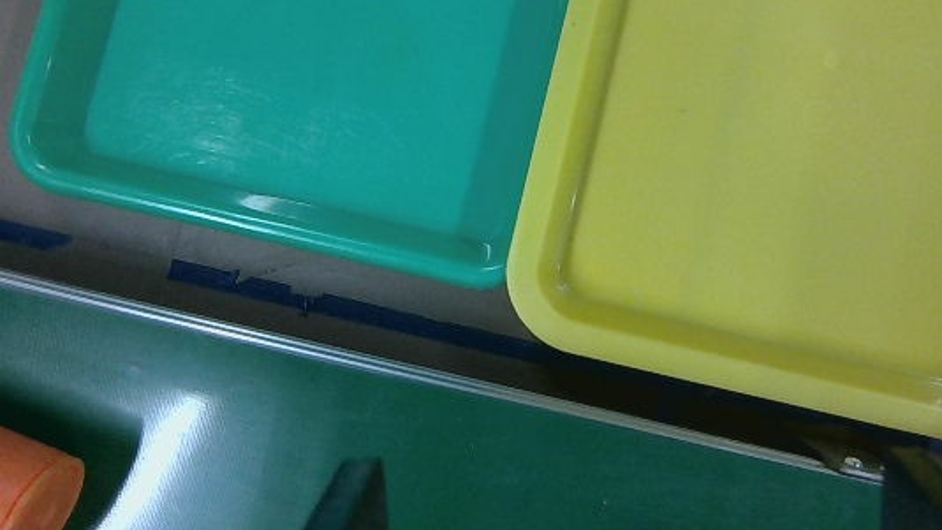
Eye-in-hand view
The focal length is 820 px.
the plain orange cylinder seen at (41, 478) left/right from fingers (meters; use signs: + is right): -0.203
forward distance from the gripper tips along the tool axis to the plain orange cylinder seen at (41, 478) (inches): 5.0
